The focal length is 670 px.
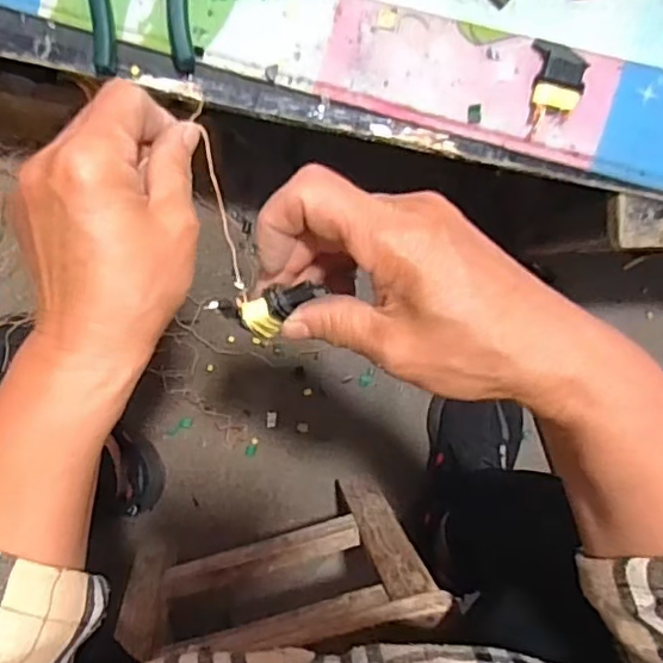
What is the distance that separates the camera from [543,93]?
49.0 cm

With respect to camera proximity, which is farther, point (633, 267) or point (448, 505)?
point (633, 267)

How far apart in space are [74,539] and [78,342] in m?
0.087

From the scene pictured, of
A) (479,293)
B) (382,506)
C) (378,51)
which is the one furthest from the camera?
(382,506)

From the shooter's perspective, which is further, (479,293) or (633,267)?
(633,267)

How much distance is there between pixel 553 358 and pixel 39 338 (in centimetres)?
20.6

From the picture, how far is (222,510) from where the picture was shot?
30.61 inches

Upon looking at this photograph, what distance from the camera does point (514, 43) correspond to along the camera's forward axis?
0.492 m

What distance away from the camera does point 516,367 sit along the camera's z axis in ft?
0.853

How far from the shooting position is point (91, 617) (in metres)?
0.289

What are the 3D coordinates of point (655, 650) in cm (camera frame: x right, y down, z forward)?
(13.1, 13.2, 28.9)

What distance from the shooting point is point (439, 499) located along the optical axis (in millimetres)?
718

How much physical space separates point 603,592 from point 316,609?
290mm

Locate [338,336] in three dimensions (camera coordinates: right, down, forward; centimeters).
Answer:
(0.2, 0.3, 28.6)

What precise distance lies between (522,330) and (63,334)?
7.17 inches

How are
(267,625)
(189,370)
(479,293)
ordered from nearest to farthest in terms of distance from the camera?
(479,293) < (267,625) < (189,370)

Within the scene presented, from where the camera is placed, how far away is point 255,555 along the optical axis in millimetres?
642

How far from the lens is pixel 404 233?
0.824ft

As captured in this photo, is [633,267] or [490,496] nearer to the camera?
[490,496]

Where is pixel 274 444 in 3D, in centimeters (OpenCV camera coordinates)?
(-6.8, 13.2, 77.6)

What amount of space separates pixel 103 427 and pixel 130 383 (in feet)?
0.072

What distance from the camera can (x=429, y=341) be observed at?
25.9cm

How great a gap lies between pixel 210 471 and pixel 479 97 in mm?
498
